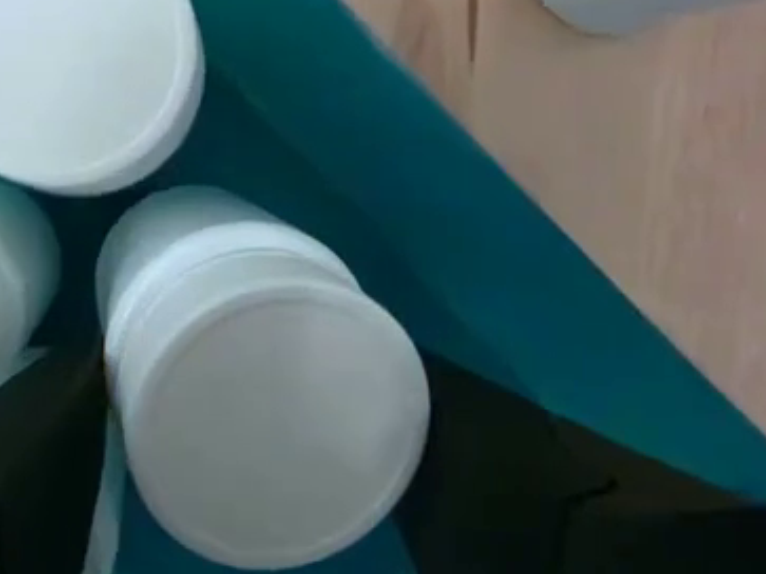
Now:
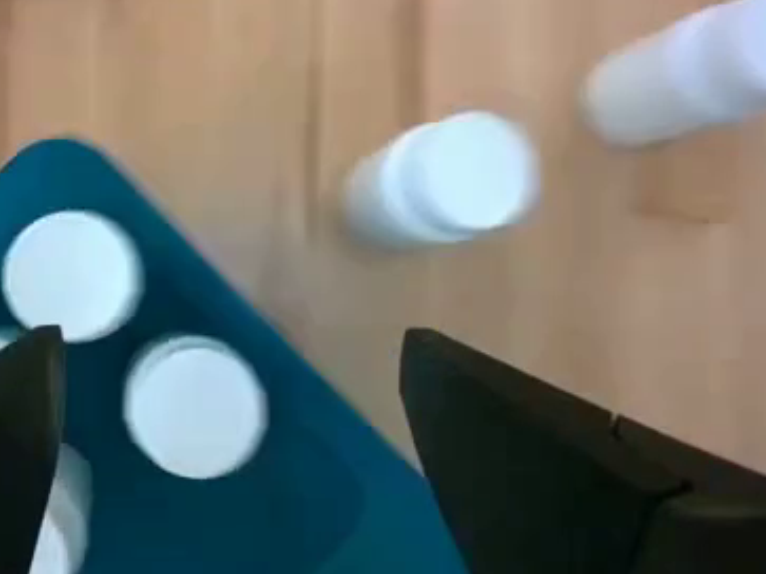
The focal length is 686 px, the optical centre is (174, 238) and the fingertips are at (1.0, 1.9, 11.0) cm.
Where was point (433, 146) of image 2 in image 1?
out of view
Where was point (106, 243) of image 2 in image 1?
out of view
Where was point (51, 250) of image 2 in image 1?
out of view
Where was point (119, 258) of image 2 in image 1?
[165, 11]
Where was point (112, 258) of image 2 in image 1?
[152, 12]
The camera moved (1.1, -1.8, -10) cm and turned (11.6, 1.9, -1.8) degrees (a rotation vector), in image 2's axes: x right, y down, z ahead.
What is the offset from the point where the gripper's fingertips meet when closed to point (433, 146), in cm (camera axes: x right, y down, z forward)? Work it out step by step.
In image 1: out of view, so can't triangulate
Depth by eye ≈ 20.0 cm
Right of the camera = (x − centre x) × depth / focal length = (433 − 174) × 20.0 / 686 = 7.6 cm
Down from the camera = (y − centre y) × depth / focal length = (146 − 238) × 20.0 / 686 = -2.7 cm
From the fingertips = (right, down, depth) − fingertips = (7.6, -2.7, 20.0) − (1.0, 1.9, 11.0) = (6.6, -4.6, 9.0) cm
Between the fingers? no
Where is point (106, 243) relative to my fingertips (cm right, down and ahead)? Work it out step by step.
In image 1: out of view, so can't triangulate
Depth by eye ≈ 18.9 cm
Right of the camera = (x − centre x) × depth / focal length = (106 − 174) × 18.9 / 686 = -1.9 cm
Down from the camera = (y − centre y) × depth / focal length = (243 − 238) × 18.9 / 686 = 0.1 cm
From the fingertips = (right, down, depth) − fingertips = (-1.9, 0.1, 18.9) − (1.0, 1.9, 11.0) = (-2.9, -1.8, 7.9) cm
Between the fingers? no
